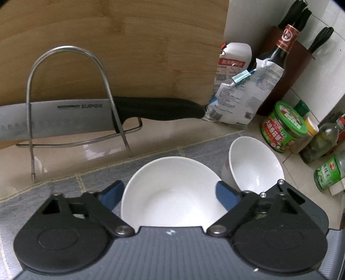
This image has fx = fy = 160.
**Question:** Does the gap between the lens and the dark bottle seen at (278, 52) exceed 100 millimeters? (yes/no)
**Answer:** yes

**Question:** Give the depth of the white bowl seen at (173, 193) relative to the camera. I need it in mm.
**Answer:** 174

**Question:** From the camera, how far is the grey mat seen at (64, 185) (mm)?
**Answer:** 163

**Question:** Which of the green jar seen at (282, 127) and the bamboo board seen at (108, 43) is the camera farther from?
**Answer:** green jar

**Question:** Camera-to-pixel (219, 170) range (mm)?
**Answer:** 242

